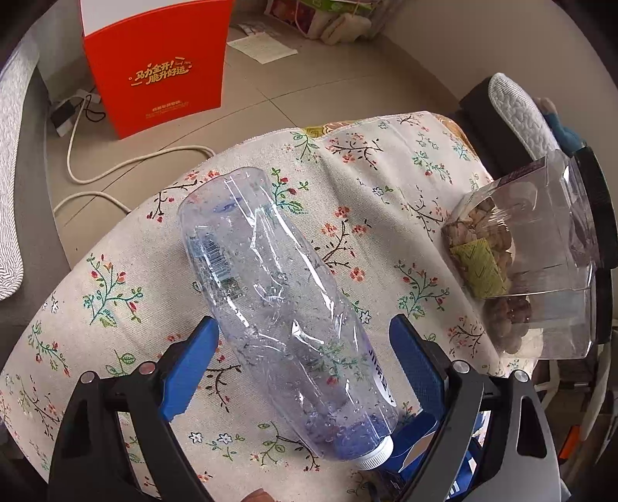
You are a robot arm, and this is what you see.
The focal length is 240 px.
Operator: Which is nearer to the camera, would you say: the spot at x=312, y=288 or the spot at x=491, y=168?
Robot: The spot at x=312, y=288.
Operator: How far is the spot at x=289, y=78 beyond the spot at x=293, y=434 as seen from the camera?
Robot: 41.5 centimetres.
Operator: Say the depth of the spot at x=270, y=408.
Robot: 12.3 centimetres.
